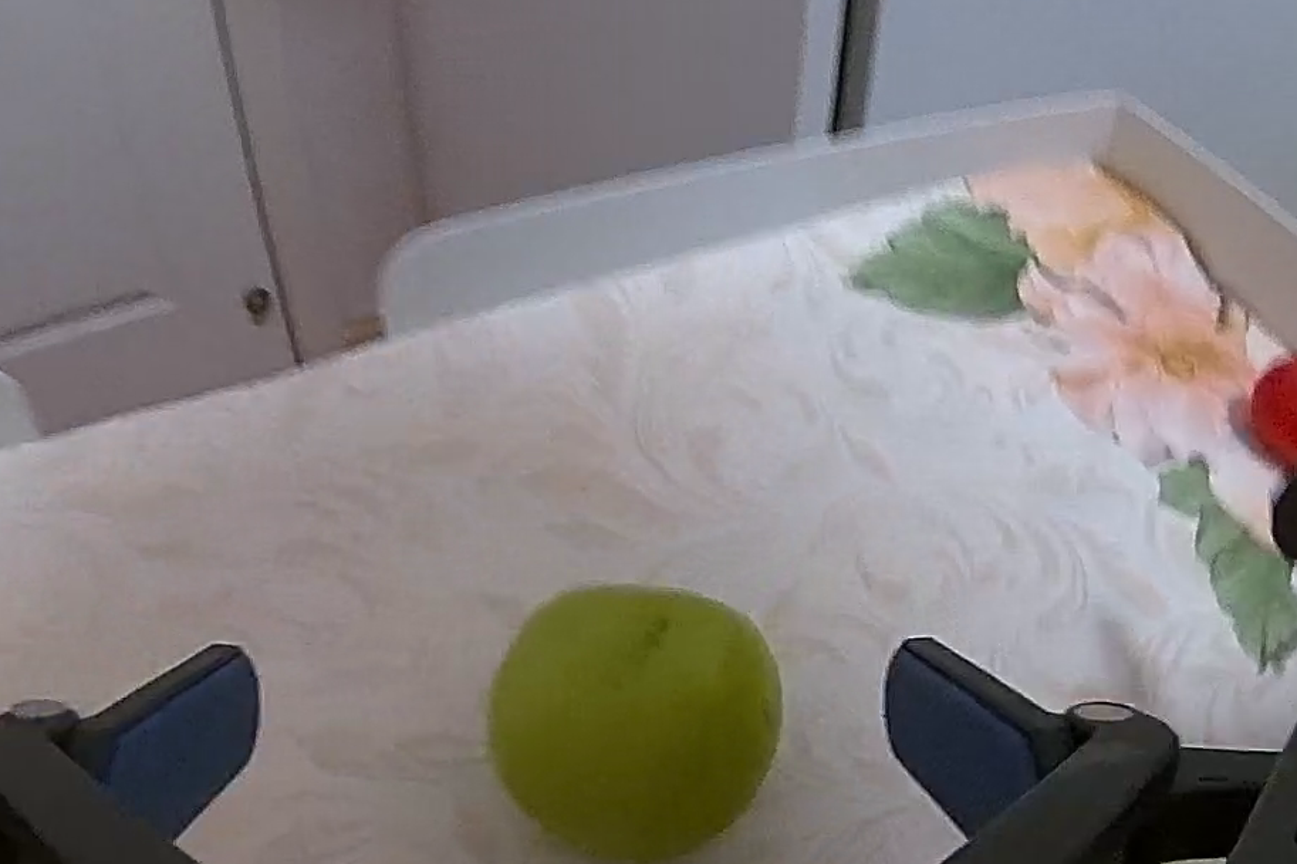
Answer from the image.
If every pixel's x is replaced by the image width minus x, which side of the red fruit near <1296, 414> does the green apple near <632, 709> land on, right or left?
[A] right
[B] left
A

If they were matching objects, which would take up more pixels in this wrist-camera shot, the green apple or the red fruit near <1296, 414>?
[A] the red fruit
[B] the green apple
B

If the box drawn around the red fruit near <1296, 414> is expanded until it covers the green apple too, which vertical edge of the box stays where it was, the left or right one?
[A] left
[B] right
B

